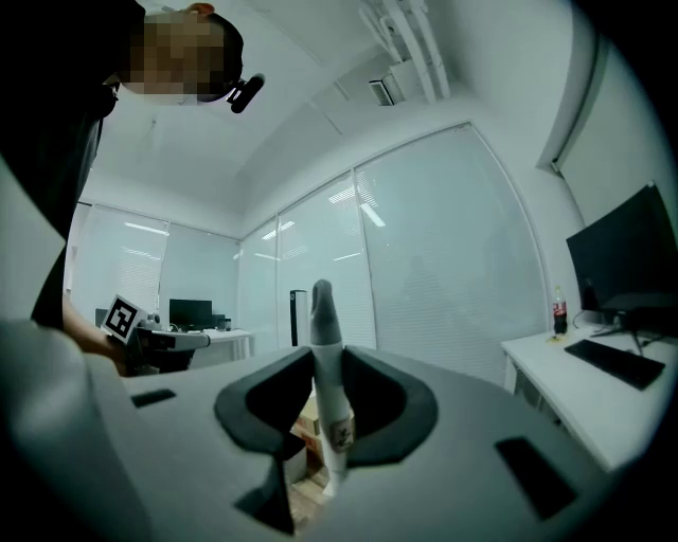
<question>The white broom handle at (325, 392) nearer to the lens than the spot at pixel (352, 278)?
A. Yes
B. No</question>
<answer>A. Yes</answer>
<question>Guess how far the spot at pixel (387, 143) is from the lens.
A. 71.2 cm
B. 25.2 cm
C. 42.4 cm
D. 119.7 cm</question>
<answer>D. 119.7 cm</answer>
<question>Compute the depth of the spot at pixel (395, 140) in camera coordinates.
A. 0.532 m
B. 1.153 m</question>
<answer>B. 1.153 m</answer>
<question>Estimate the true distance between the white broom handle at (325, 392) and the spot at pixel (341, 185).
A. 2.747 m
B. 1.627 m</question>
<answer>B. 1.627 m</answer>
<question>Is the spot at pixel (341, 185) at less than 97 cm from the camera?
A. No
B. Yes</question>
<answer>A. No</answer>
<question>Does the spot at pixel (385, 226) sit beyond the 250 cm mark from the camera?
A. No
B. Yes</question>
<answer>A. No</answer>
